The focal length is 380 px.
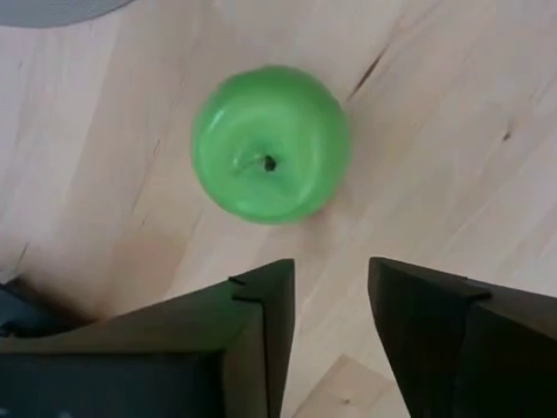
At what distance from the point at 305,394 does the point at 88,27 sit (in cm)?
30.7

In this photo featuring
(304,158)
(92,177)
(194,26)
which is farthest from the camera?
(92,177)

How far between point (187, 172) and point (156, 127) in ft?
0.114

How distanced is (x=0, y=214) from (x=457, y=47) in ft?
1.097

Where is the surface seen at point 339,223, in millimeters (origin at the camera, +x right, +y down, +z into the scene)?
(41, 10, 249)

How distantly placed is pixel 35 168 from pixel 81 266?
0.260ft

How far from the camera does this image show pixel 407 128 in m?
0.221

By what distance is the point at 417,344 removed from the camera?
0.078m

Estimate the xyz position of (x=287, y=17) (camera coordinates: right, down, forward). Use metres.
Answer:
(0.005, -0.108, 0.213)

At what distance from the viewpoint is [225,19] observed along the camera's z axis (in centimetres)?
21.9

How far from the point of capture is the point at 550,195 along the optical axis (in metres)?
0.221

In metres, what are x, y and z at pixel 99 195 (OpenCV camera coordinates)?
(-0.127, -0.009, 0.271)

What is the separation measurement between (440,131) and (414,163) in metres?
0.023

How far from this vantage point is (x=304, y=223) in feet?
0.831

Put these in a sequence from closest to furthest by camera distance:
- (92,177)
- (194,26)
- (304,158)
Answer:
(304,158) → (194,26) → (92,177)

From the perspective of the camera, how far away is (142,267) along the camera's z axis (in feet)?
0.944

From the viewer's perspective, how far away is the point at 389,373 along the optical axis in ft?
0.939

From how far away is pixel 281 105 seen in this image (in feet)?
0.561

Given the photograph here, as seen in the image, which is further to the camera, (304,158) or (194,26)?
(194,26)

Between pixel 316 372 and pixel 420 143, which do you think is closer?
pixel 420 143

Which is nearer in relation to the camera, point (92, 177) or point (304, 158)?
point (304, 158)

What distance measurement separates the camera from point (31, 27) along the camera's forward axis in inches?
9.31

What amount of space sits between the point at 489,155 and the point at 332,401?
22.6 cm
